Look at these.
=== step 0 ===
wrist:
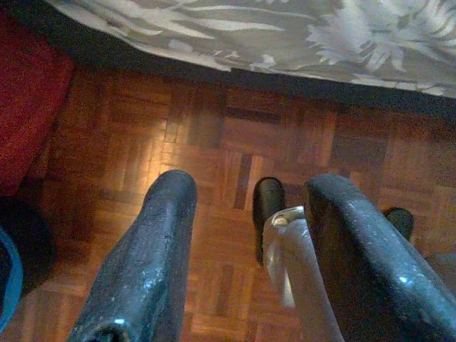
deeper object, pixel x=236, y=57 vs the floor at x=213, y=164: the floor at x=213, y=164
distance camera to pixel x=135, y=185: 665 millimetres
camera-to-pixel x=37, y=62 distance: 526 millimetres
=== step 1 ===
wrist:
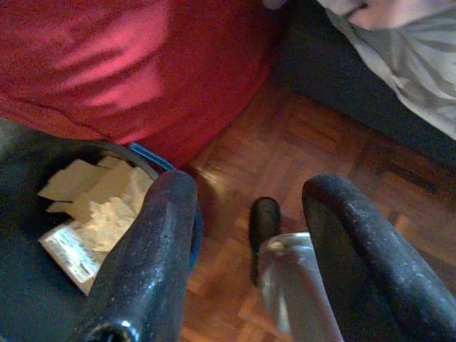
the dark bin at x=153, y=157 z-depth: 413 millimetres
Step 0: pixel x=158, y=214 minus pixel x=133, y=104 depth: -590 millimetres
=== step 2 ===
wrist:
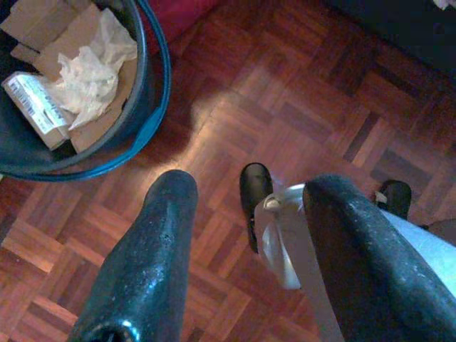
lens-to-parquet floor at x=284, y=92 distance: 637 millimetres
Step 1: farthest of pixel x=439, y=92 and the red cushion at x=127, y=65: pixel x=439, y=92
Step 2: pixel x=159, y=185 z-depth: 86 millimetres
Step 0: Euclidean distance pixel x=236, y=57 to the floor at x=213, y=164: 298 millimetres
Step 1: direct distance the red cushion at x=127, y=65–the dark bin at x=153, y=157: 176 millimetres
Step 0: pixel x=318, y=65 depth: 405 millimetres
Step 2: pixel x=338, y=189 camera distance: 83 millimetres
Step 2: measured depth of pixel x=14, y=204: 638 millimetres
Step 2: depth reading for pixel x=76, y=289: 633 millimetres
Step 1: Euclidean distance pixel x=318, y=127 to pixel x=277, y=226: 247 millimetres
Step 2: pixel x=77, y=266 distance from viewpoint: 633 millimetres
